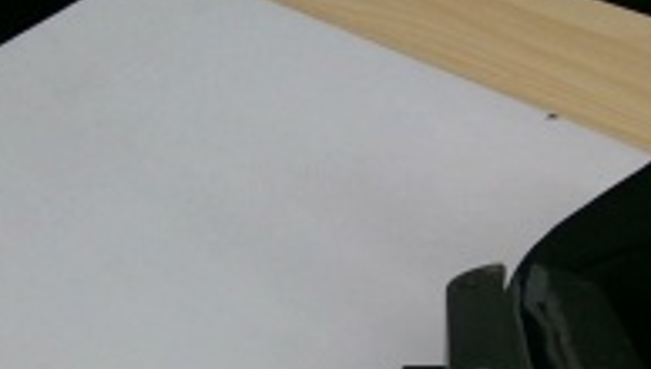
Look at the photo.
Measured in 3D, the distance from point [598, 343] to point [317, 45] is twenty-one centimetres.
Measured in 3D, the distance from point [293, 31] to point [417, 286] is thirteen centimetres.
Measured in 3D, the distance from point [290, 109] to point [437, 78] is five centimetres.
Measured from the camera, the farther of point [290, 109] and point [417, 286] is point [290, 109].
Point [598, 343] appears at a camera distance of eight centimetres.
